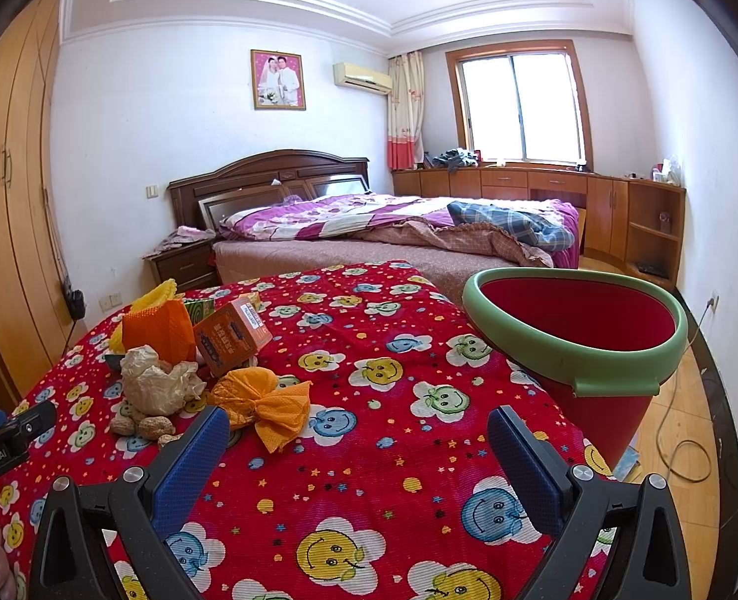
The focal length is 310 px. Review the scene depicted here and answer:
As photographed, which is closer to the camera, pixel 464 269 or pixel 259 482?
pixel 259 482

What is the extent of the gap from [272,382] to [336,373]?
49 millimetres

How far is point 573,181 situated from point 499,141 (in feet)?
3.828

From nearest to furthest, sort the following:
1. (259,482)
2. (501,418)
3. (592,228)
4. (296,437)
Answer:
(501,418) < (259,482) < (296,437) < (592,228)

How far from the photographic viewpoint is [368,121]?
10.427ft

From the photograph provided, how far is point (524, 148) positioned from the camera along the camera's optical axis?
9.458 feet

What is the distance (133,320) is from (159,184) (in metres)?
2.227

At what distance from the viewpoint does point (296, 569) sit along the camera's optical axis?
0.088 metres

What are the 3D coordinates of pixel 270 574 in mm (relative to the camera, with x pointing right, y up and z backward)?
(-41, -113, -84)

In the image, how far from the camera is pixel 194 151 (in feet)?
6.197

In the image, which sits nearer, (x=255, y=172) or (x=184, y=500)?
(x=184, y=500)

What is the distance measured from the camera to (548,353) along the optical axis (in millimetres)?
186

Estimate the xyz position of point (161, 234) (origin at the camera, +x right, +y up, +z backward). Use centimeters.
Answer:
(-151.1, 50.7, -183.8)

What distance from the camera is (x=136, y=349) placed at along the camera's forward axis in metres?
0.179

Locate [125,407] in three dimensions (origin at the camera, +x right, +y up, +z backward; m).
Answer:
(-0.213, -0.090, -0.193)

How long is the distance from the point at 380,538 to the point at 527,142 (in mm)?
3797

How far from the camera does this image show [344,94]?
9.331ft

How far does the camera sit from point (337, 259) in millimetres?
1099

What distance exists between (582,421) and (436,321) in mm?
159

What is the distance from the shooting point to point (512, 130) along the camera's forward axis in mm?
2897

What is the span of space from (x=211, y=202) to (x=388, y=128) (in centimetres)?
244.7

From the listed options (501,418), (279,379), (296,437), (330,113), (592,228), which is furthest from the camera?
(330,113)

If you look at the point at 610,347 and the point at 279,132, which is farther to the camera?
the point at 279,132
